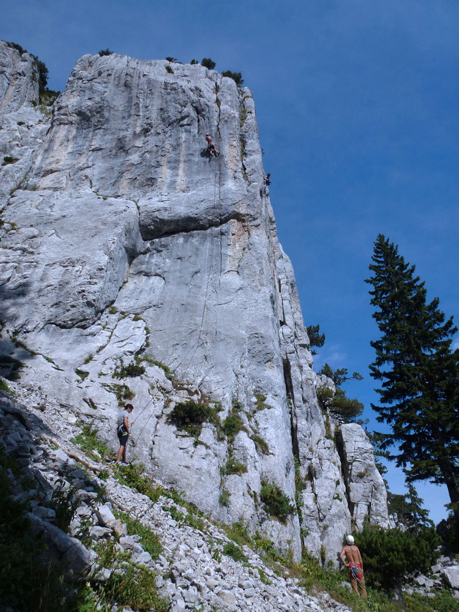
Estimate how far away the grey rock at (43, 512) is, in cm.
537.5
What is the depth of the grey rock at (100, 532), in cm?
587.5
